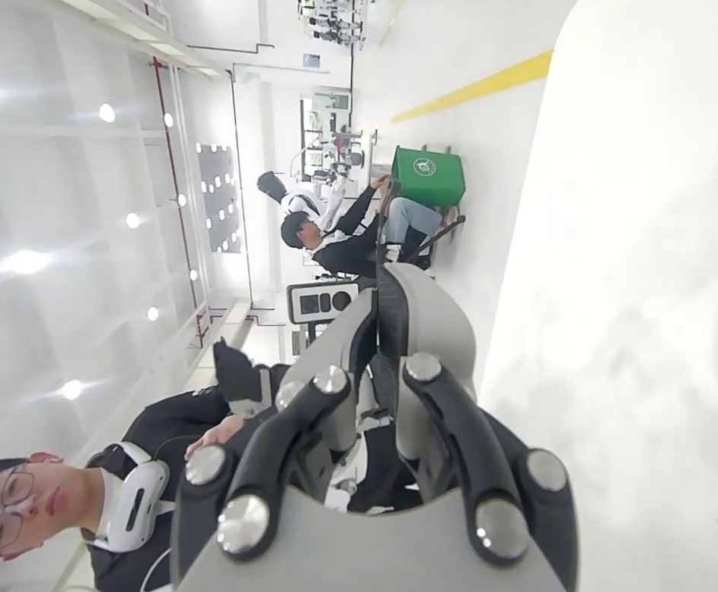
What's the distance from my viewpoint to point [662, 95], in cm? 23.1cm
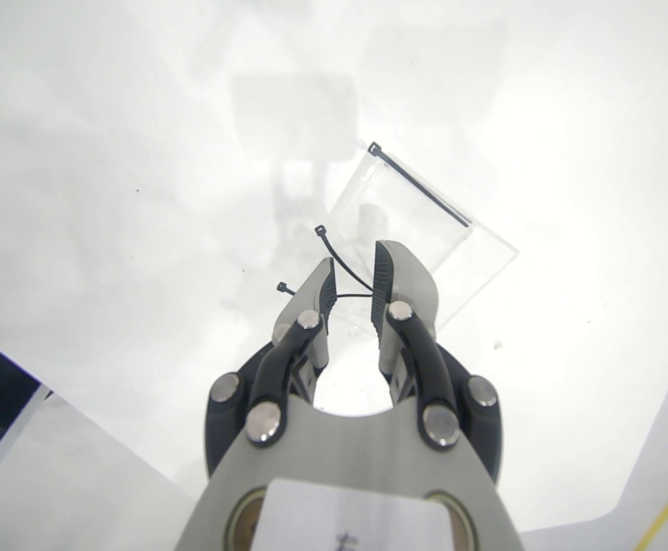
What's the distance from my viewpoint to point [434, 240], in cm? 16.7cm
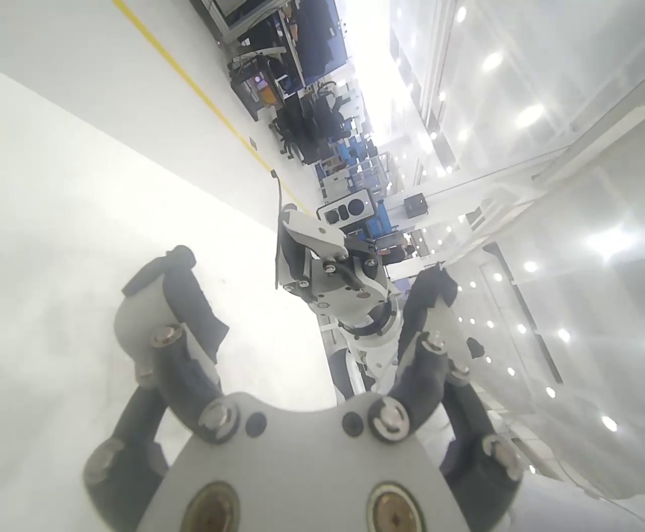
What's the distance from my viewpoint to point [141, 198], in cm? 31.4cm
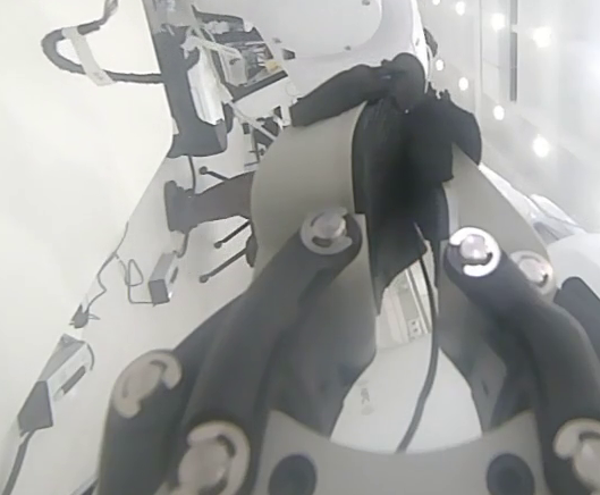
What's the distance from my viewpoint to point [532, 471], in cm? 6.9cm
